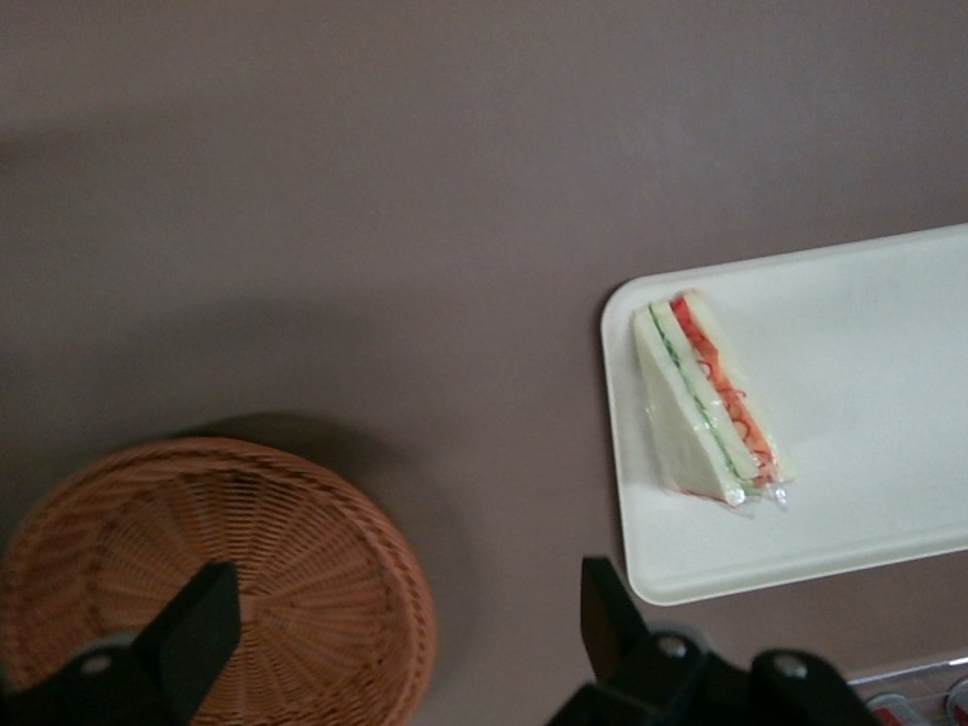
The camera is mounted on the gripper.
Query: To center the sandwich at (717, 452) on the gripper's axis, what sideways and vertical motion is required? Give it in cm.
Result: 15.3 right, 2.9 down
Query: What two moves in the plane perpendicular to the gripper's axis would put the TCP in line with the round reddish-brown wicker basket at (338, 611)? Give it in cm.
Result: 10.2 left, 17.8 down
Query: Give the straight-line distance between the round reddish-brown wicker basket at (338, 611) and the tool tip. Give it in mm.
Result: 331
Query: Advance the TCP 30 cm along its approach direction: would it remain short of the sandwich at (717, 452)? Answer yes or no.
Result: no
